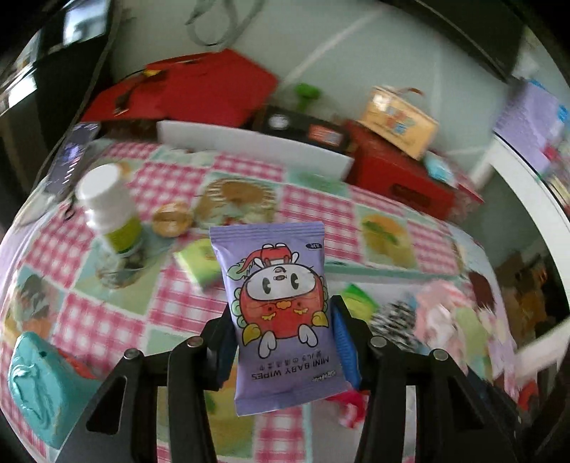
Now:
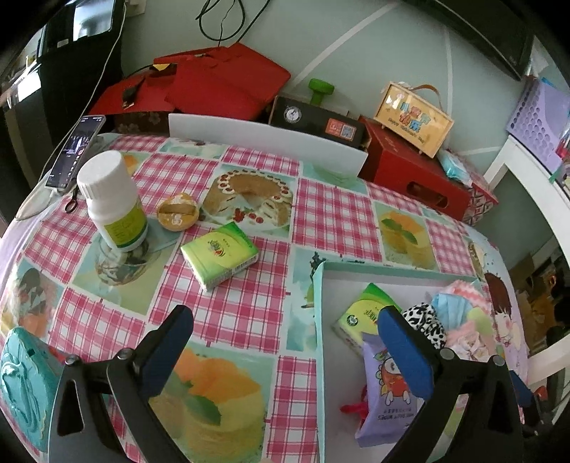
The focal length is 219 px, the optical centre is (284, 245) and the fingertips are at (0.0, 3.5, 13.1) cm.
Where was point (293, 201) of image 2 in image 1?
[279, 207]
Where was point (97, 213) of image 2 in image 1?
[98, 223]
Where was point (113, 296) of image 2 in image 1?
[113, 299]
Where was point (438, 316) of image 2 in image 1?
[416, 313]
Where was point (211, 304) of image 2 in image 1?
[205, 304]
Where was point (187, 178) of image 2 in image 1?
[178, 186]
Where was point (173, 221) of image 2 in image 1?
[167, 228]
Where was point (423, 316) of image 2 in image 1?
[400, 313]
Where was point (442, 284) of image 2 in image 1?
[422, 283]
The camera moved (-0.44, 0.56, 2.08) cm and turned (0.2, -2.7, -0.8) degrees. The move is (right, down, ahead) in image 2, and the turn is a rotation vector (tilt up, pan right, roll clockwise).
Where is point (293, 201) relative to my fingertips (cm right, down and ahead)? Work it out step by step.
Match in image 1: (279, 207)
Lens distortion: small
Without the rotation = (279, 207) rotated by (-0.2, 2.7, 0.8) degrees = (290, 208)
Parallax in y = 208 - 201 = 7 px, too small to triangulate
Depth ~ 29.7 cm
Right of the camera = (x - centre x) * depth / focal length = (293 - 284) * 29.7 / 219 = 1.2 cm
Down from the camera = (y - centre y) * depth / focal length = (201 - 245) * 29.7 / 219 = -6.0 cm
From the fingertips = (right, down, depth) - fingertips = (1.2, -6.0, 29.7) - (0.0, 3.5, 13.1) = (1.2, -9.5, 16.6) cm
If I closed now, would that point be between the fingertips? no
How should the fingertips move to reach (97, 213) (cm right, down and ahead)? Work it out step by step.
Match in image 1: (98, 223)
Lens distortion: significant, but it mostly cancels in the depth
Without the rotation = (98, 223) rotated by (-0.2, 2.7, 0.8) degrees = (115, 222)
Parallax in x = 115 - 97 = 18 px
Pixels from centre = 115 - 284 = -169 px
Depth = (focal length * move right - pixels from centre * move ahead) / parallax = (219 * (-0.44) - (-169) * 2.08) / 18 = (-96.36 - (-351.52)) / 18 = 255.16 / 18 = 14.2 cm
Right of the camera ~ -16.7 cm
Down from the camera ~ -2.8 cm
From the fingertips = (right, down, depth) - fingertips = (-16.7, -2.8, 14.2) - (0.0, 3.5, 13.1) = (-16.7, -6.3, 1.1) cm
If I closed now, would that point be between the fingertips? no
